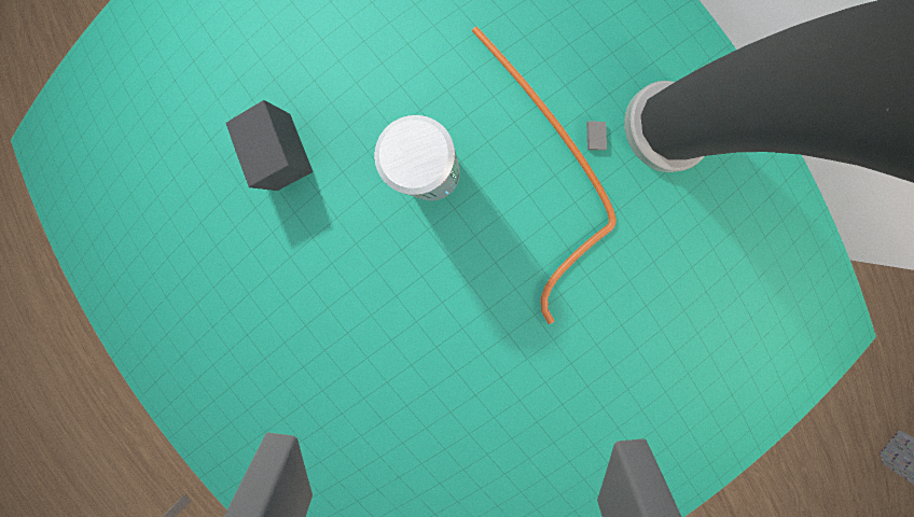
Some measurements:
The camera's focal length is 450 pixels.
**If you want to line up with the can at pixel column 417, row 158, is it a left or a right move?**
The can at pixel column 417, row 158? left.

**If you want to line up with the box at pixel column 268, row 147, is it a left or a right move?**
The box at pixel column 268, row 147? left.

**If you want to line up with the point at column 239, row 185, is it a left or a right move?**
The point at column 239, row 185? left.

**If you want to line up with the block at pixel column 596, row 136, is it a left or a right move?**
The block at pixel column 596, row 136? right.

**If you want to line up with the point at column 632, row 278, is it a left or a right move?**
The point at column 632, row 278? right.

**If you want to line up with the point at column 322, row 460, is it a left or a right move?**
The point at column 322, row 460? left.

